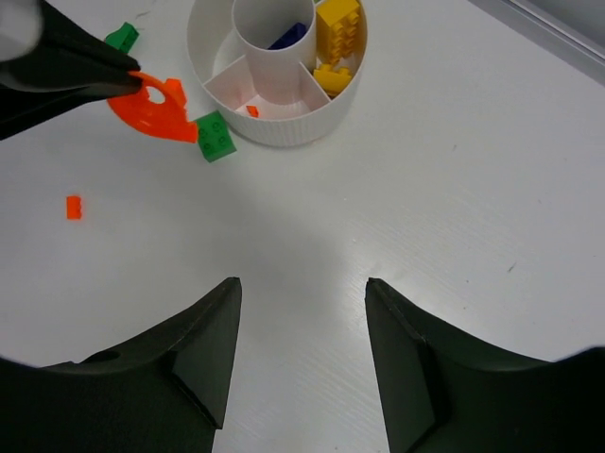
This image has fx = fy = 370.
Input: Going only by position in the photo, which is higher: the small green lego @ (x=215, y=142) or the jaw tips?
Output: The small green lego @ (x=215, y=142).
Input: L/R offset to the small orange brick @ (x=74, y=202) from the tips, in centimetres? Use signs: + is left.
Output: +23.8
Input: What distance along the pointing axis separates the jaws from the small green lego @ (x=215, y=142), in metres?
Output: 0.228
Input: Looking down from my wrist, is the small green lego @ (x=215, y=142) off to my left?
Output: Yes.
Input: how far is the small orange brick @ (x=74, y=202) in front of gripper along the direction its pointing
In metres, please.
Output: 0.192
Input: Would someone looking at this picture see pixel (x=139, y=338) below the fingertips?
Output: Yes.
